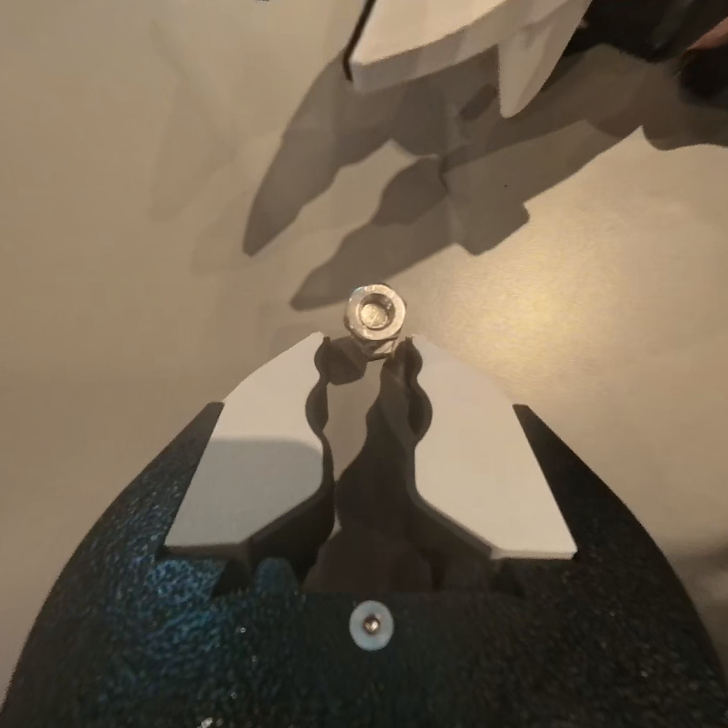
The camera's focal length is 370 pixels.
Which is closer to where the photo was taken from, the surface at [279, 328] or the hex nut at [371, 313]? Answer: Closer: the hex nut at [371, 313]
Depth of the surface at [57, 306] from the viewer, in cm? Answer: Estimated at 15.6cm.
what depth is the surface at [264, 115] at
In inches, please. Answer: The camera is 6.4in from the surface at [264, 115].
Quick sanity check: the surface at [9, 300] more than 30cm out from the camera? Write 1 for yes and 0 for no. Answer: 0
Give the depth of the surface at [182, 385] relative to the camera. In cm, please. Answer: I'd say 15.0cm.
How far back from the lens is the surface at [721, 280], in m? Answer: The depth is 0.146m.
